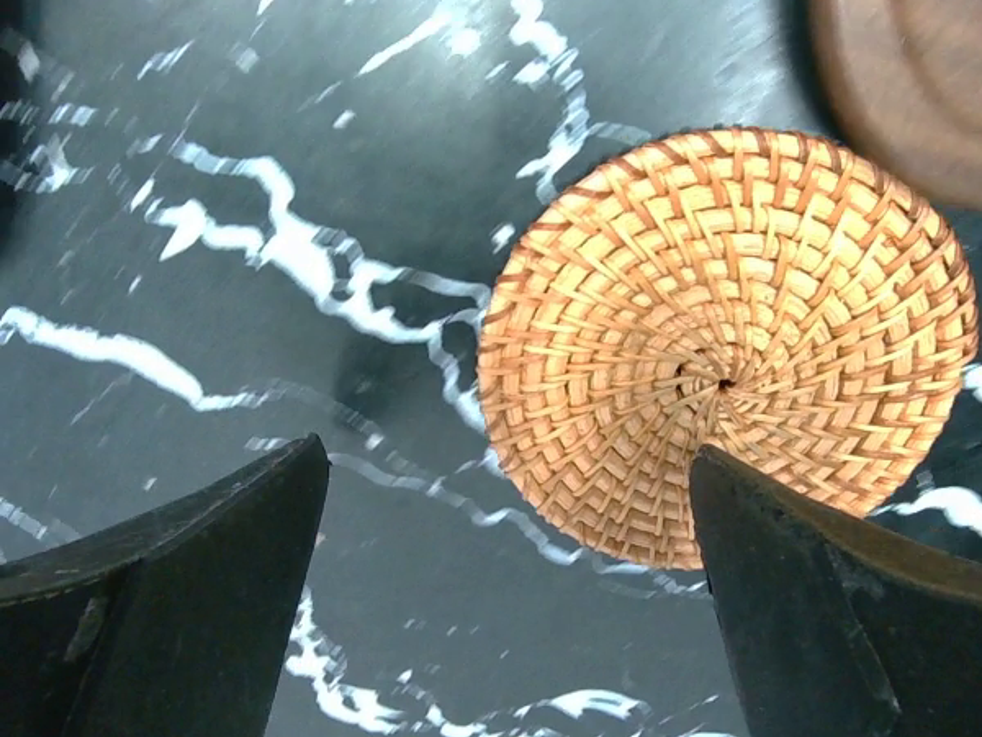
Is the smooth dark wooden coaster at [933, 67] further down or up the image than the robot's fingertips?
up

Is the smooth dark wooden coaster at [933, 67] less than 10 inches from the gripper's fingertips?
yes

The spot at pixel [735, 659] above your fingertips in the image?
no

